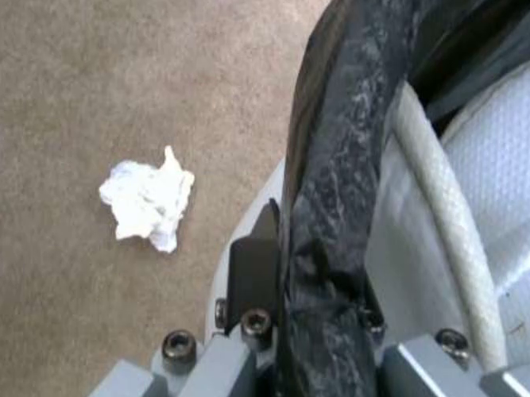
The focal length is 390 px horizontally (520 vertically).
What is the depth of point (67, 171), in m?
0.440
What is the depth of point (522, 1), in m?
0.149
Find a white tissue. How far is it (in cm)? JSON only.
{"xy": [147, 197], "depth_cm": 43.0}
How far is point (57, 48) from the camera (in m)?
0.482
